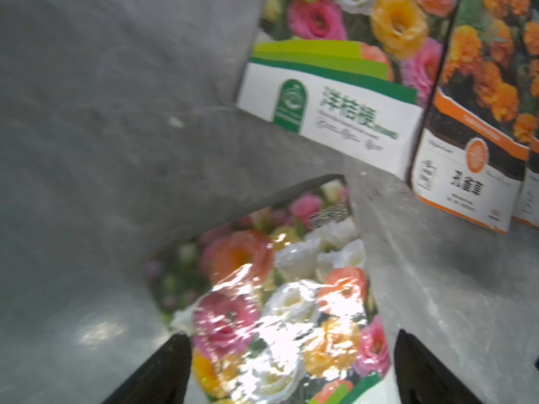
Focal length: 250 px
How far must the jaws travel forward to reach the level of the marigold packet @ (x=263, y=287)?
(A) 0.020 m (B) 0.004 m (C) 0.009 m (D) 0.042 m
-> (D)
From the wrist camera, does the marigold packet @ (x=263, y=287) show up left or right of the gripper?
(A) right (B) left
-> (B)
